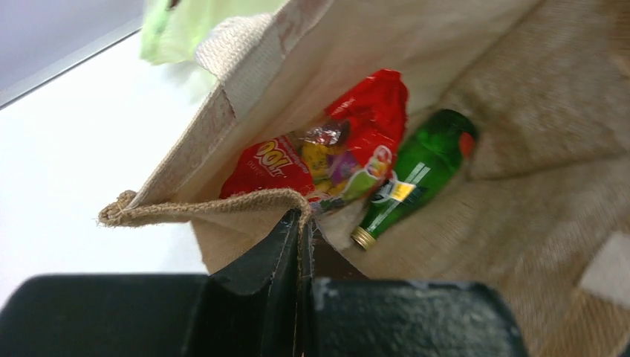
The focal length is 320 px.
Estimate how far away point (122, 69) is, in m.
0.454
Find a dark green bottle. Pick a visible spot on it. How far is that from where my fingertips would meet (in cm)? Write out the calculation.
Where the fingertips would meet: at (302, 219), depth ≈ 14.9 cm
Dark green bottle: at (438, 146), depth ≈ 36.1 cm
Forward = object depth - fingertip depth = 36.1 - 14.9 = 21.2 cm
Right of the fingertips ≈ 14.6 cm
Down from the fingertips ≈ -5.7 cm
Straight-line distance = sqrt(forward^2 + right^2 + down^2) = sqrt(21.2^2 + 14.6^2 + (-5.7)^2) = 26.4 cm
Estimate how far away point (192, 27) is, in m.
0.400
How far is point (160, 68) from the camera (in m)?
0.455
